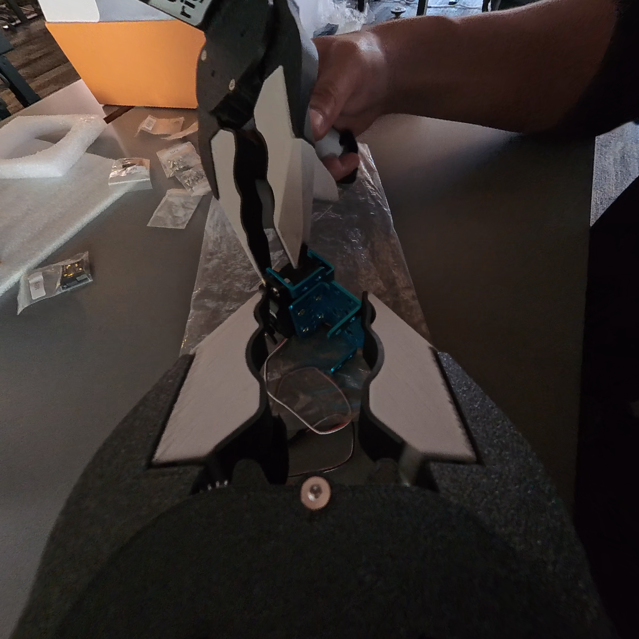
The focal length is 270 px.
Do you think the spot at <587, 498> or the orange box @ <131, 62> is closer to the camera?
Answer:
spot at <587, 498>
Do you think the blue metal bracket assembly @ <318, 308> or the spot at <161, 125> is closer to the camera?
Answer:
blue metal bracket assembly @ <318, 308>
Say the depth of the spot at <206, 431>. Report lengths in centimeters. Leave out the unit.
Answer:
6.7
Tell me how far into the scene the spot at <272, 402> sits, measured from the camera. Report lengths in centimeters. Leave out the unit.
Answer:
17.2
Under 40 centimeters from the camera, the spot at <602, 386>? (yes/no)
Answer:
yes
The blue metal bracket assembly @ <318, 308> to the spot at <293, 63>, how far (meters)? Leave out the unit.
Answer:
0.123
